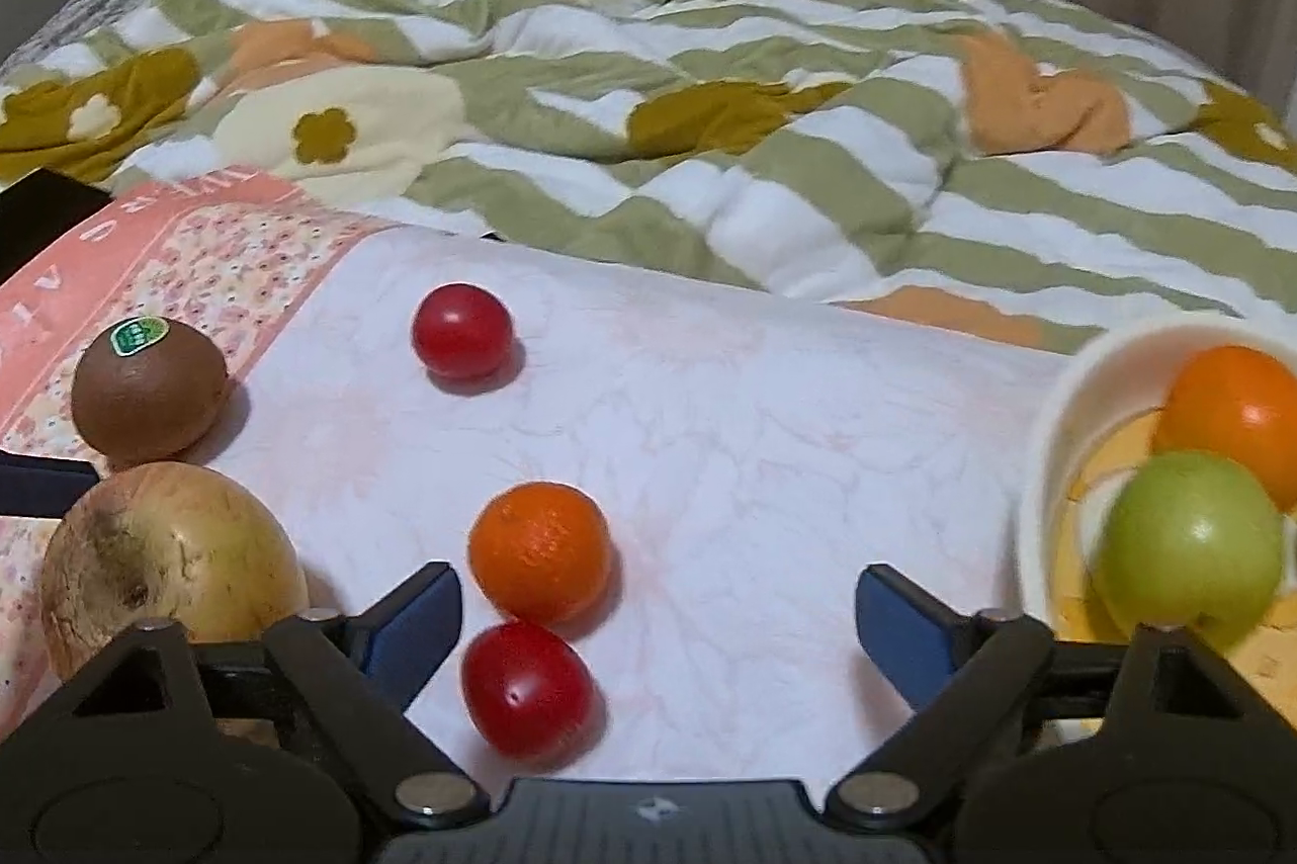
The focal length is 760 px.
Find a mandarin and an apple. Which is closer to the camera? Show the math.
Mandarin: pixel (539, 547), depth ≈ 17.3 cm
Apple: pixel (179, 542), depth ≈ 14.0 cm
Compare the depths: 14.0 < 17.3
Closer: apple
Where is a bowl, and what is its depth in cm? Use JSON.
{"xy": [1090, 433], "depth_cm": 20.1}
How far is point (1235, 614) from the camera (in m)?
0.135
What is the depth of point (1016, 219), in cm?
59.5
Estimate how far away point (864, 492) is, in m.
0.210
